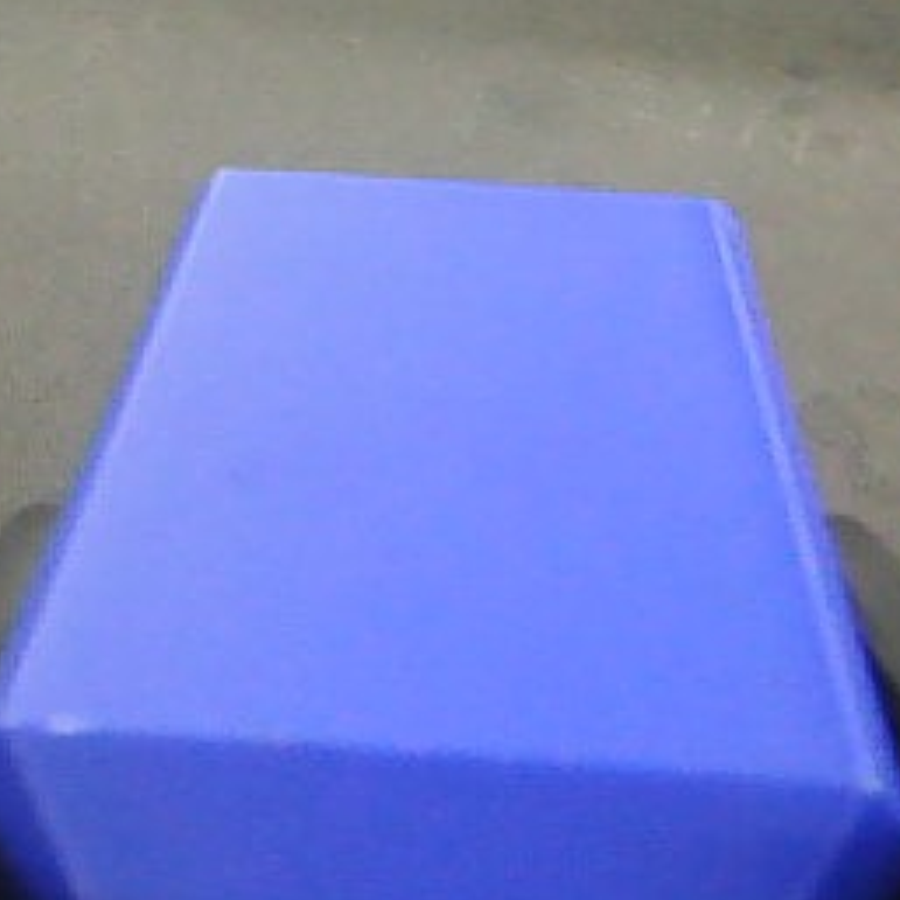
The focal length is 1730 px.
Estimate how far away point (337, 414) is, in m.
0.11
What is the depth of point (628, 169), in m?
0.62
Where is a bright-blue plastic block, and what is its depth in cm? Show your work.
Location: (428, 754)
Edge pixels: (15, 637), (856, 637)
Apparent size = 856 - 15 = 841 px
Real size ~ 4.4 cm
Depth = focal length * real size / apparent size = 1730 * 4.4 / 841 = 9.1 cm
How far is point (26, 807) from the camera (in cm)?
8.5
